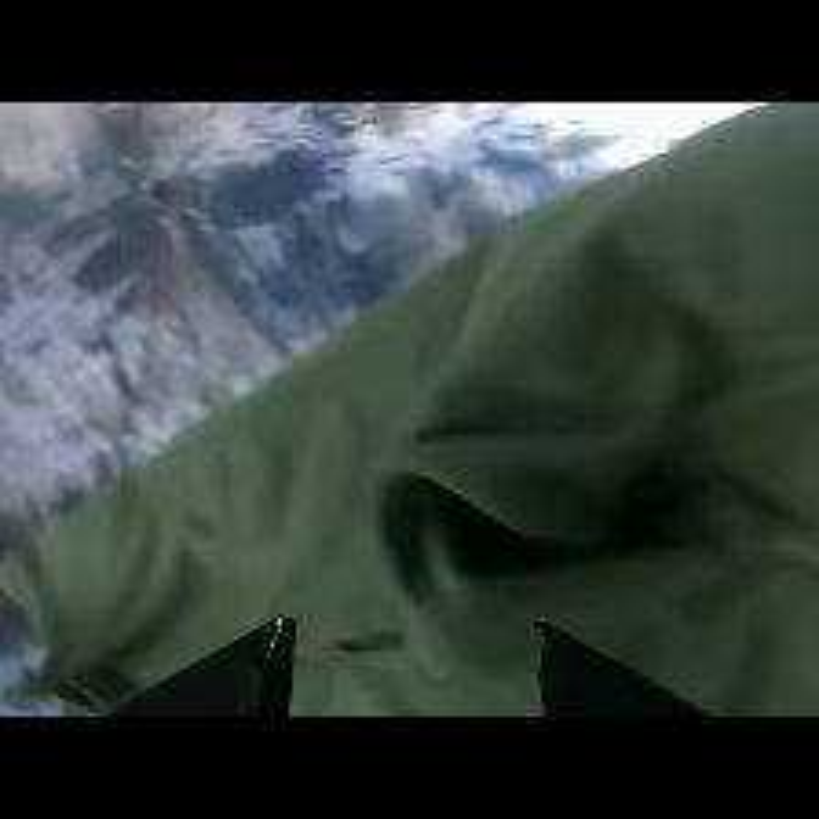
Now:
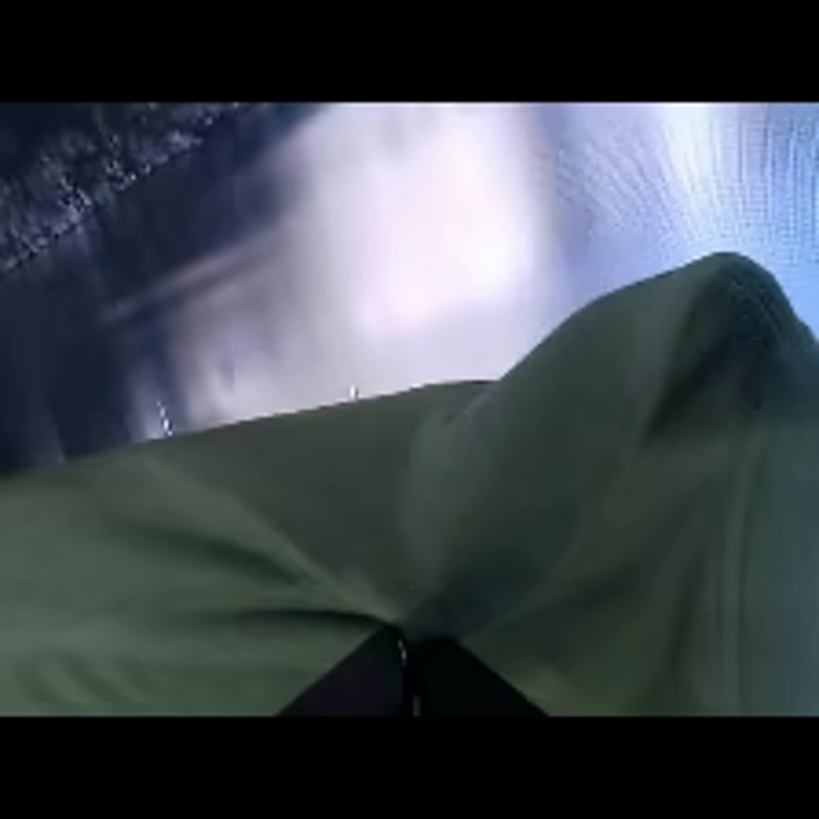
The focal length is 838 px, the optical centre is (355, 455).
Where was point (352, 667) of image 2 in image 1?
on the gripper
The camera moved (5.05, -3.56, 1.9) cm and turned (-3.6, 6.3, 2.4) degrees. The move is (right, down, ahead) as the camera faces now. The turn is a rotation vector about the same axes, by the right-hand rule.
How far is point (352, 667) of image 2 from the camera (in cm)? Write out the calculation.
In image 1: it moves with the camera, so can't triangulate
Estimated depth: about 16.1 cm
